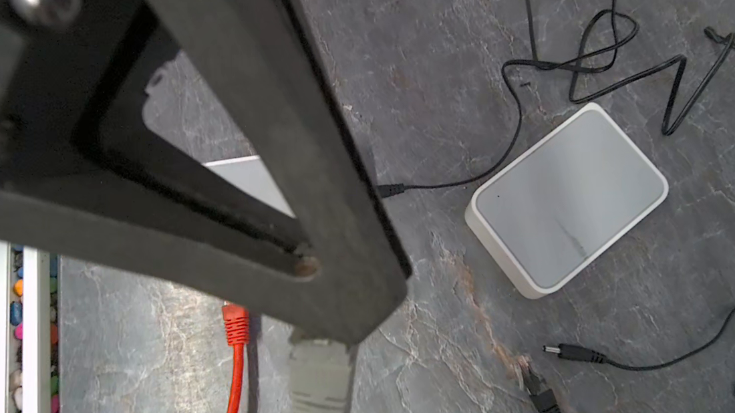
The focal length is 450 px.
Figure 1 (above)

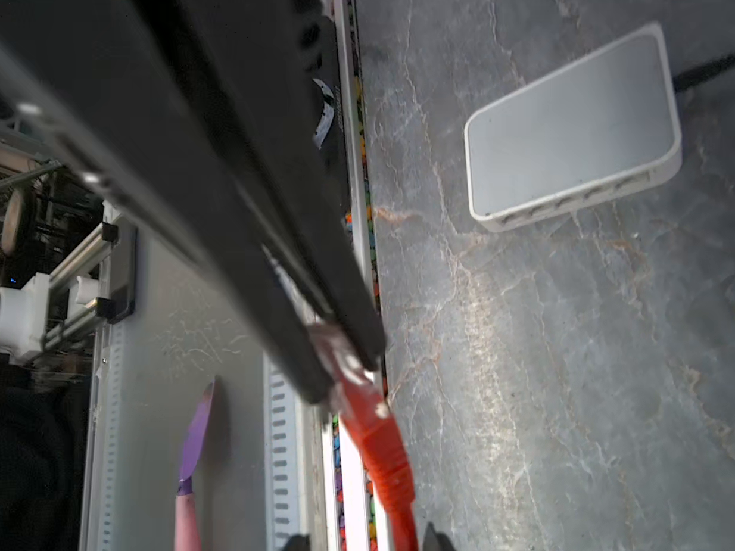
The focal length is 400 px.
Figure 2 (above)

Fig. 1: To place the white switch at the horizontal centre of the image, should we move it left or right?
left

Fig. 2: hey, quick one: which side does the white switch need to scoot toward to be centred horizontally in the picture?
left

